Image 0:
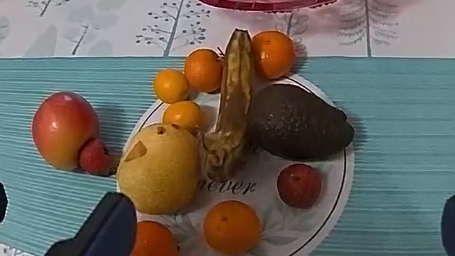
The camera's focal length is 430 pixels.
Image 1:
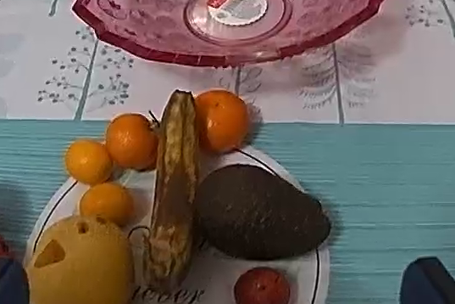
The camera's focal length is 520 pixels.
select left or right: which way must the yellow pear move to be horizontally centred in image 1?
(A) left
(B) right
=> B
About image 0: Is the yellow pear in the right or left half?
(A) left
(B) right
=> A
